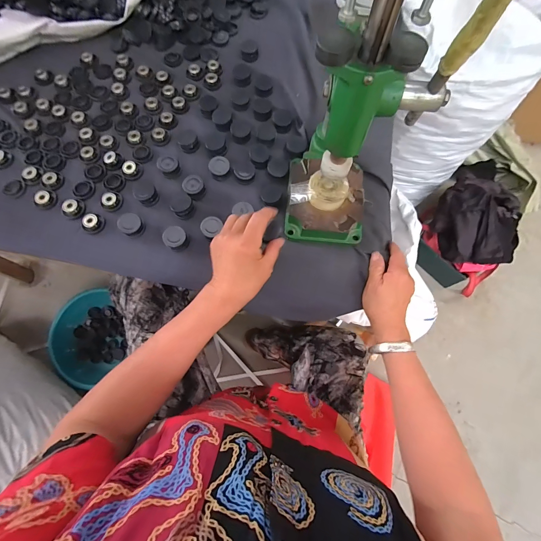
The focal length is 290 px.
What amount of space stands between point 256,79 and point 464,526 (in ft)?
2.324

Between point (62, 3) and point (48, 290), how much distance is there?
0.726m

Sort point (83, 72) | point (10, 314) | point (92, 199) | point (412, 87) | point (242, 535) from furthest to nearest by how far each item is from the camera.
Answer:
point (10, 314), point (83, 72), point (92, 199), point (412, 87), point (242, 535)

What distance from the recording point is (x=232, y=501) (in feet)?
0.696

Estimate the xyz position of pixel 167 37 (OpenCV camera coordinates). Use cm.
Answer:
(-20.2, -45.5, 60.2)

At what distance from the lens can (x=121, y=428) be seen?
32.0 cm

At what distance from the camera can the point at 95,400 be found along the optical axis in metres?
0.317

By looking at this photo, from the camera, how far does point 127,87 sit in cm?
55.9

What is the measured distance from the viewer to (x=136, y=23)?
23.93 inches

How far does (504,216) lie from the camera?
2.715 feet

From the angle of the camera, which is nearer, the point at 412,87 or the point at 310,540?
the point at 310,540

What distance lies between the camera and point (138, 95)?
551 millimetres

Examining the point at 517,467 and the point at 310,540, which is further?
the point at 517,467

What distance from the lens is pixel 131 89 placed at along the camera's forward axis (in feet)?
1.834

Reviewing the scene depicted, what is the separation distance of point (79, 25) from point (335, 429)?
2.779 feet

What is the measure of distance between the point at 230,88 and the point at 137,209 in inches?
11.47

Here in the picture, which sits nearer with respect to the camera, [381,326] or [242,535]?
[242,535]

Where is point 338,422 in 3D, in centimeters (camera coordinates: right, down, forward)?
(10.3, 22.8, 42.7)

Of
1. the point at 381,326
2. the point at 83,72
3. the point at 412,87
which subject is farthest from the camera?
the point at 83,72

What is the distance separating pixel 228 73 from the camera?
0.578 meters

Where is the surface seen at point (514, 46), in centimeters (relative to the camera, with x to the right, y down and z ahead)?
(47.7, -43.5, 58.5)

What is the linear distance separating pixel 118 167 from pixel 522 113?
1401 millimetres

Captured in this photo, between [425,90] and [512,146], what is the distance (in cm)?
97.4
